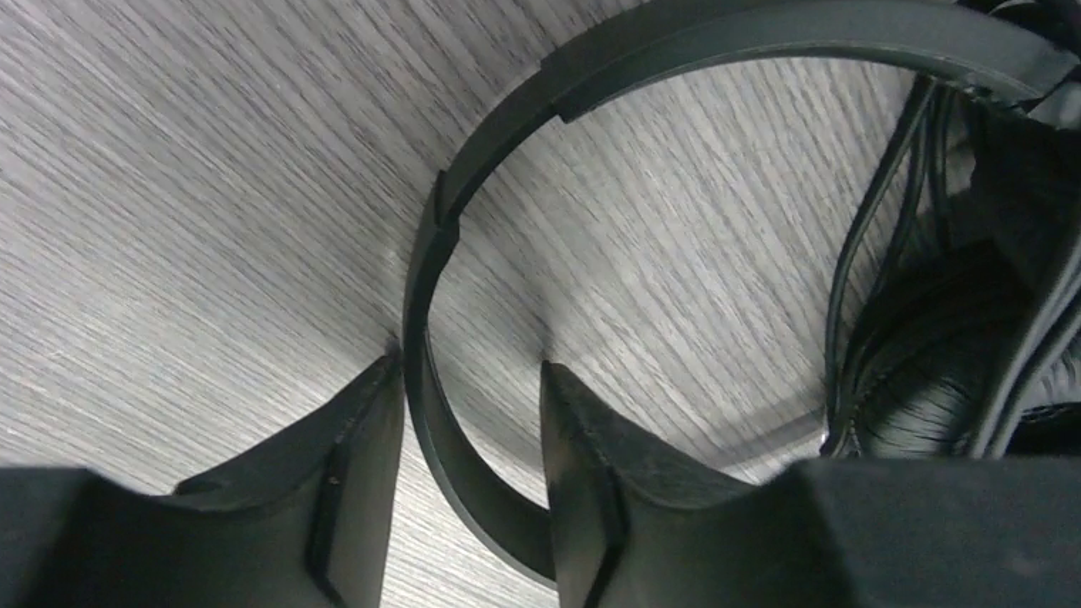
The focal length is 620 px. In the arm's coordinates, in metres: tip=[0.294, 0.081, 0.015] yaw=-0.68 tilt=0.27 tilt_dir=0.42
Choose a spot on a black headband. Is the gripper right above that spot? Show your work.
Black headband: pixel (765, 17)
Where the gripper would land: (467, 363)
Error right in the image: about 0.039 m
Error up in the image: about 0.084 m
Image right, in the arm's axes = (cos(yaw), sin(yaw)) = (cos(-0.68), sin(-0.68)) = (0.778, -0.629)
Image up, in the arm's axes = (-sin(yaw), cos(yaw)) = (0.629, 0.778)
Move = error right * image right + error up * image up = 0.039 * (0.778, -0.629) + 0.084 * (0.629, 0.778) = (0.083, 0.041) m
Target = tip + move = (0.294, 0.081) + (0.083, 0.041) = (0.377, 0.122) m
Length of the move = sqrt(0.083^2 + 0.041^2) = 0.093 m
Lined up (within 0.02 m)? 0.093 >= 0.02, so no
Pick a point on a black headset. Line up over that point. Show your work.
Black headset: pixel (955, 369)
Where the gripper would land: (467, 363)
Error right in the image: about 0.093 m
Error up in the image: about 0.021 m
Image right, in the arm's axes = (cos(yaw), sin(yaw)) = (cos(-0.68), sin(-0.68)) = (0.778, -0.629)
Image up, in the arm's axes = (-sin(yaw), cos(yaw)) = (0.629, 0.778)
Move = error right * image right + error up * image up = 0.093 * (0.778, -0.629) + 0.021 * (0.629, 0.778) = (0.086, -0.042) m
Target = tip + move = (0.294, 0.081) + (0.086, -0.042) = (0.380, 0.039) m
Length of the move = sqrt(0.086^2 + (-0.042)^2) = 0.096 m
Lined up before moving (within 0.02 m)? 0.096 >= 0.02, so no
